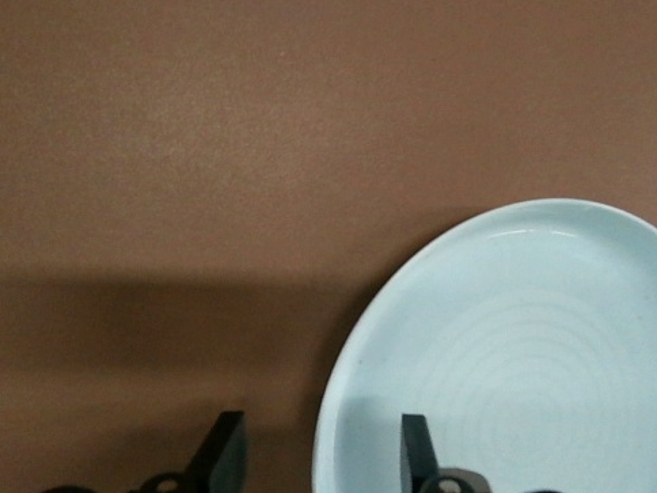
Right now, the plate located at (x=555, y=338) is 10.4 cm from the gripper tips.
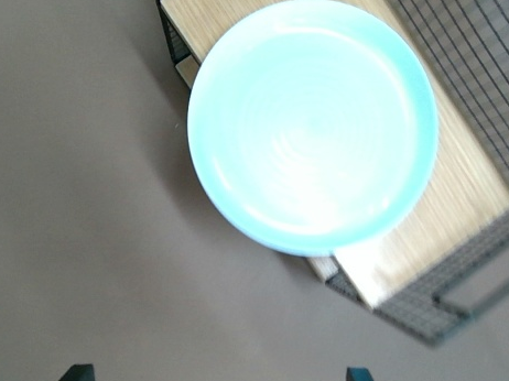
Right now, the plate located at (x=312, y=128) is 19.7 cm from the gripper tips.
